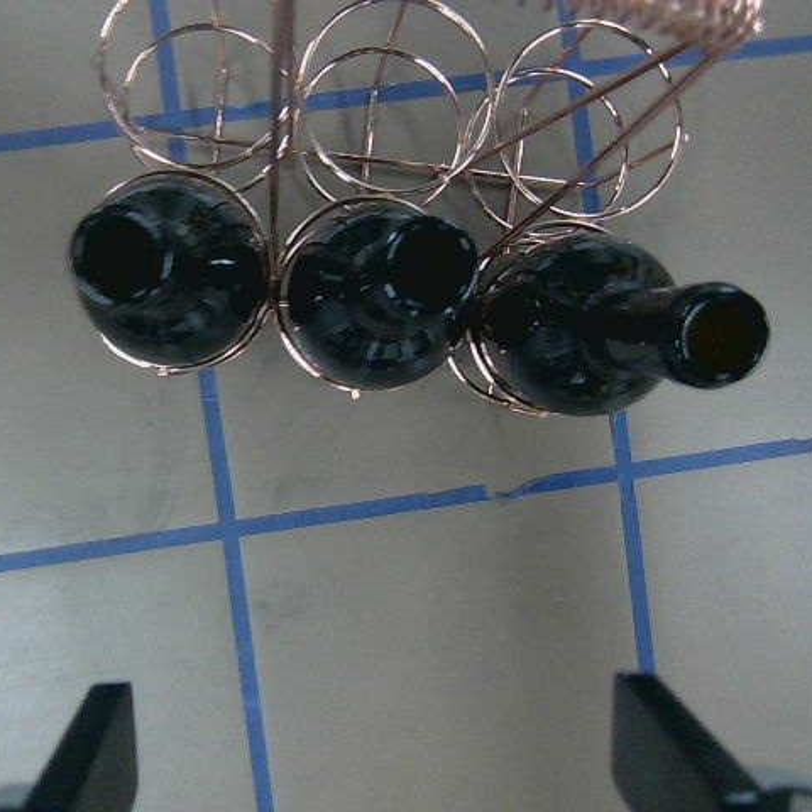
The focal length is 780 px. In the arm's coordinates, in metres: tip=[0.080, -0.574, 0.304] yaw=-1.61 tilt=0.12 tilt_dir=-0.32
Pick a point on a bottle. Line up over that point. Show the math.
Bottle: at (582, 322)
Where the gripper would land: (315, 517)
Offset right in the image ≈ 0.090 m
Offset up in the image ≈ 0.090 m
Image right, in the arm's axes = (cos(yaw), sin(yaw)) = (cos(-1.61), sin(-1.61)) = (-0.039, -0.999)
Image up, in the arm's axes = (-sin(yaw), cos(yaw)) = (0.999, -0.039)
Move = offset right * image right + offset up * image up = 0.090 * (-0.039, -0.999) + 0.090 * (0.999, -0.039) = (0.086, -0.093) m
Target = tip + move = (0.080, -0.574) + (0.086, -0.093) = (0.166, -0.667) m
Length of the move = sqrt(0.086^2 + (-0.093)^2) = 0.127 m
Lined up to begin with (within 0.02 m)? 0.127 >= 0.02, so no
